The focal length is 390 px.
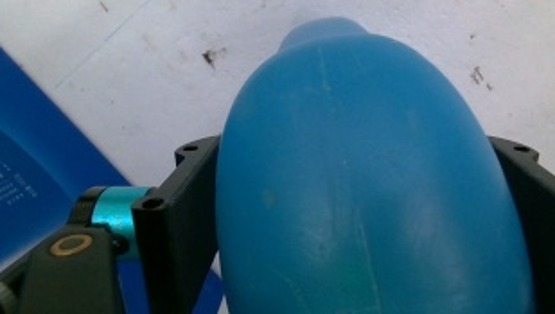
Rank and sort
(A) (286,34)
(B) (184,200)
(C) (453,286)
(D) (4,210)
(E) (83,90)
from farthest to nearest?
(E) (83,90) → (A) (286,34) → (D) (4,210) → (B) (184,200) → (C) (453,286)

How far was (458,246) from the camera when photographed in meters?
0.063

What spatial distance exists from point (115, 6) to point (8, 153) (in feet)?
0.289

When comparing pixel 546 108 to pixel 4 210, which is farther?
pixel 546 108

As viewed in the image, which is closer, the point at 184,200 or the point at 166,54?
the point at 184,200

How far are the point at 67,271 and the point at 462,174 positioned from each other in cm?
6.9

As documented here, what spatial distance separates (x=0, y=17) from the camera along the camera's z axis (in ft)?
0.706

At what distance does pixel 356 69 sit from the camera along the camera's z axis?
0.078m

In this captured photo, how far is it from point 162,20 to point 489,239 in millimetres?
193

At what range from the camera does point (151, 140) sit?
0.231 metres

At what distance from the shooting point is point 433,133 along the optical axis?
0.071m

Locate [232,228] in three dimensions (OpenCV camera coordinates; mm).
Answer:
(-8, 13, 73)

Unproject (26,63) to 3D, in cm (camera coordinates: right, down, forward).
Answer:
(-13.5, -5.1, 22.2)

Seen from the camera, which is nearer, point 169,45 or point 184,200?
point 184,200

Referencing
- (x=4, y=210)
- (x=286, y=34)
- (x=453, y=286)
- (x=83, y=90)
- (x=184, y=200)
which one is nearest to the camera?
(x=453, y=286)

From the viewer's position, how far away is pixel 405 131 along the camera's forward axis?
7.0 centimetres

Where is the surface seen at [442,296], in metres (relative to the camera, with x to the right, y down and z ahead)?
(0.026, 0.022, 0.059)

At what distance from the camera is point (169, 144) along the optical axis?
231mm

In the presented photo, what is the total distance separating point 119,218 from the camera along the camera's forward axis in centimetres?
8.6

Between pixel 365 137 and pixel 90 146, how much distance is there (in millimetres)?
203

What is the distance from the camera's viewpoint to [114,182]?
229 mm

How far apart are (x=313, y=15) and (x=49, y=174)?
0.151 m
